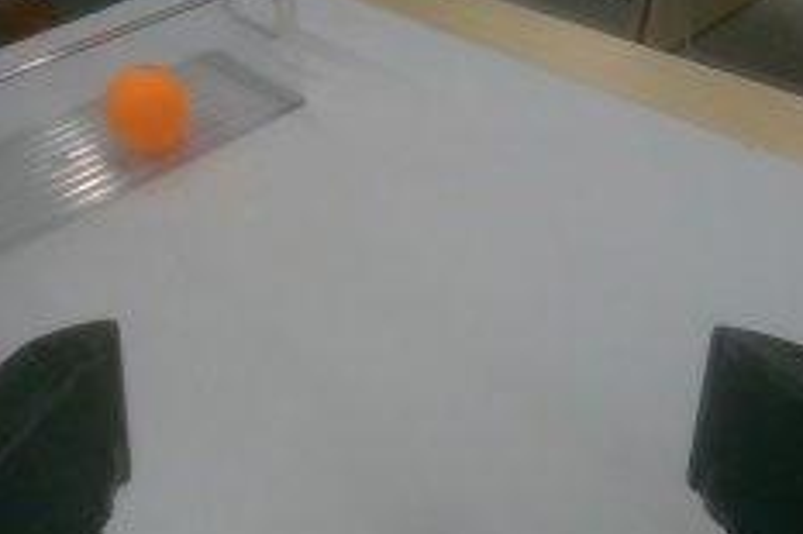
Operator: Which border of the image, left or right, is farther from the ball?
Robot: right
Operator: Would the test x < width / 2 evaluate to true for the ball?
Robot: yes
